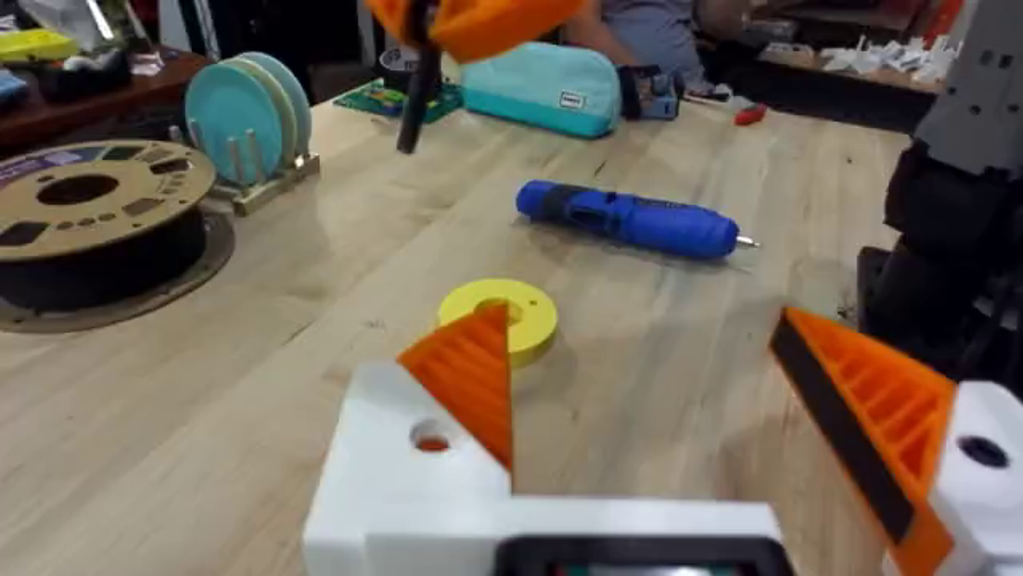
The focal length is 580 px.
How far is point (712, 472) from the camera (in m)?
0.344
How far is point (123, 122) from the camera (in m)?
1.124
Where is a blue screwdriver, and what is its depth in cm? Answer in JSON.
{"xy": [676, 229], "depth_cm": 51.1}
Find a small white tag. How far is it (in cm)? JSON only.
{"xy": [573, 101], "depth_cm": 74.8}
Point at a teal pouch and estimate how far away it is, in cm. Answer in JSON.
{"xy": [545, 87], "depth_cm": 76.0}
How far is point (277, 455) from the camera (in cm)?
34.2
